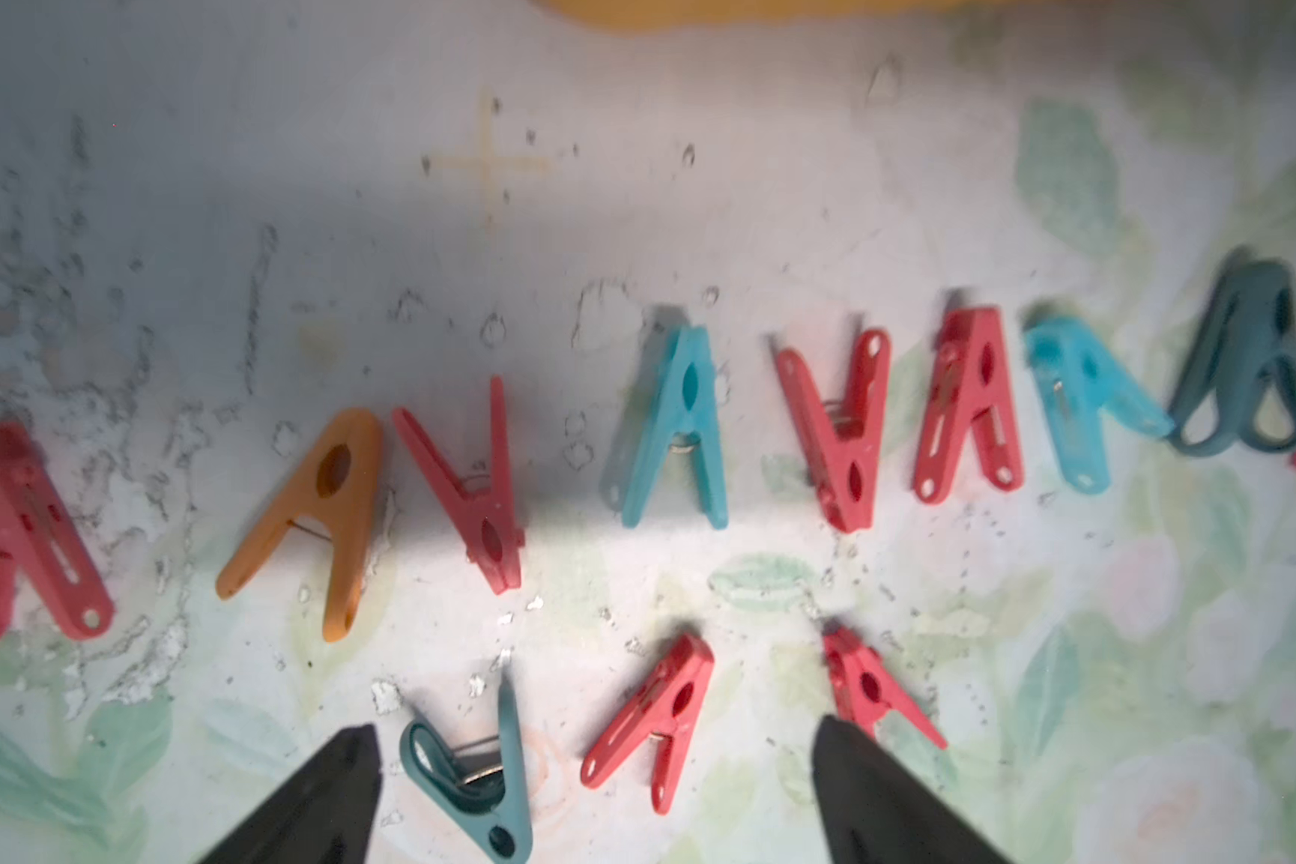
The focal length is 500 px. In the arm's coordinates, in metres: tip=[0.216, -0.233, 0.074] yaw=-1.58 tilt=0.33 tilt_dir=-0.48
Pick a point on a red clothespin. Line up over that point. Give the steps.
Red clothespin: at (8, 521)
Where the gripper would land: (564, 579)
Gap right in the picture ≈ -0.137 m
Gap up in the picture ≈ 0.028 m
Picture right, in the arm's axes = (cos(yaw), sin(yaw)) = (cos(-1.58), sin(-1.58)) = (-0.009, -1.000)
Picture up, in the arm's axes = (-sin(yaw), cos(yaw)) = (1.000, -0.009)
Move = gap right × picture right + gap up × picture up = -0.137 × (-0.009, -1.000) + 0.028 × (1.000, -0.009) = (0.029, 0.137) m
Goal = tip + move = (0.216, -0.233) + (0.029, 0.137) = (0.245, -0.096) m
Length of the move = √(0.029² + 0.137²) = 0.140 m
Lined up before moving (within 0.02 m)? 0.140 ≥ 0.02, so no
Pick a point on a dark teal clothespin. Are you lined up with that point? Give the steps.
Dark teal clothespin: at (483, 799)
Where the gripper would land: (564, 579)
Gap right in the picture ≈ -0.027 m
Gap up in the picture ≈ -0.064 m
Picture right, in the arm's axes = (cos(yaw), sin(yaw)) = (cos(-1.58), sin(-1.58)) = (-0.009, -1.000)
Picture up, in the arm's axes = (-sin(yaw), cos(yaw)) = (1.000, -0.009)
Move = gap right × picture right + gap up × picture up = -0.027 × (-0.009, -1.000) + (-0.064) × (1.000, -0.009) = (-0.064, 0.028) m
Goal = tip + move = (0.216, -0.233) + (-0.064, 0.028) = (0.152, -0.205) m
Length of the move = √((-0.064)² + 0.028²) = 0.070 m
Lined up (within 0.02 m)? 0.070 ≥ 0.02, so no
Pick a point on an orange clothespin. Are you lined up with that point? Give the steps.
Orange clothespin: at (328, 491)
Where the gripper would land: (564, 579)
Gap right in the picture ≈ -0.062 m
Gap up in the picture ≈ 0.031 m
Picture right, in the arm's axes = (cos(yaw), sin(yaw)) = (cos(-1.58), sin(-1.58)) = (-0.009, -1.000)
Picture up, in the arm's axes = (-sin(yaw), cos(yaw)) = (1.000, -0.009)
Move = gap right × picture right + gap up × picture up = -0.062 × (-0.009, -1.000) + 0.031 × (1.000, -0.009) = (0.032, 0.062) m
Goal = tip + move = (0.216, -0.233) + (0.032, 0.062) = (0.248, -0.171) m
Length of the move = √(0.032² + 0.062²) = 0.070 m
Lined up (within 0.02 m)? 0.070 ≥ 0.02, so no
